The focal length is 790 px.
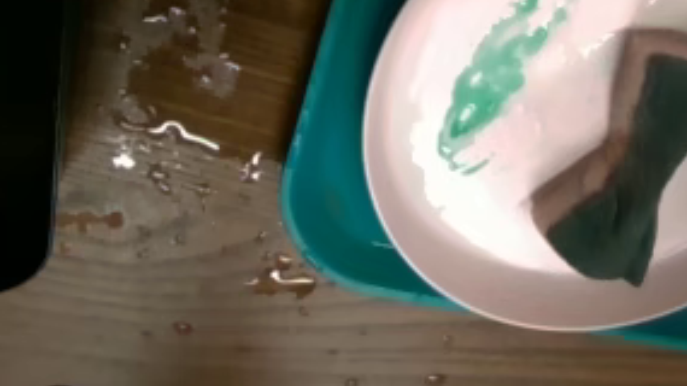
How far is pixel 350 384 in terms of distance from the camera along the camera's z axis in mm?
361

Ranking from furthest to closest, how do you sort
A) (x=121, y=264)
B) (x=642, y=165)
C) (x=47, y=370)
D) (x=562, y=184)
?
(x=47, y=370), (x=121, y=264), (x=562, y=184), (x=642, y=165)

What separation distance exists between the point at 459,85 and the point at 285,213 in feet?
0.259

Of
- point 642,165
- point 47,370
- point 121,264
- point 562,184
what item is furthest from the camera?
point 47,370

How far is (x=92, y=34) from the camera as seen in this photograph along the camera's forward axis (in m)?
0.270

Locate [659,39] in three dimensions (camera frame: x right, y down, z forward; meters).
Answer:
(0.110, -0.053, 0.258)

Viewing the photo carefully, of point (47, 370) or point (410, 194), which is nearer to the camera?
point (410, 194)

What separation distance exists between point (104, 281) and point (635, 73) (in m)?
0.216

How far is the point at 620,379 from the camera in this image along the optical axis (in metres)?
0.368

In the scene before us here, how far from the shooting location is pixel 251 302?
333 millimetres

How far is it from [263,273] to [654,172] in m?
0.158

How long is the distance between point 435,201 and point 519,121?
0.149ft

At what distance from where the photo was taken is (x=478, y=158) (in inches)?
11.58

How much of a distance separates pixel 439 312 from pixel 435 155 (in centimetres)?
8.1

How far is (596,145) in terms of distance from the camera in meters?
0.292

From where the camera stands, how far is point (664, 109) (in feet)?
0.841

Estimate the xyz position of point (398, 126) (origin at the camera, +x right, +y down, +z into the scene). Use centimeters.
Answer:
(2.1, -2.4, 28.4)

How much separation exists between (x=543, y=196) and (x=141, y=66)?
154mm

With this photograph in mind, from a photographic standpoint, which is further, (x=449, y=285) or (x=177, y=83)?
(x=449, y=285)

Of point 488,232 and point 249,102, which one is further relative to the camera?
point 488,232

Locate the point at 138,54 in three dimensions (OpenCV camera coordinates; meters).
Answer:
(-0.067, -0.047, 0.274)

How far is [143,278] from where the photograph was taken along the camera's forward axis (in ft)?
1.063

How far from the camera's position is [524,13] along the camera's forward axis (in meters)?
0.262
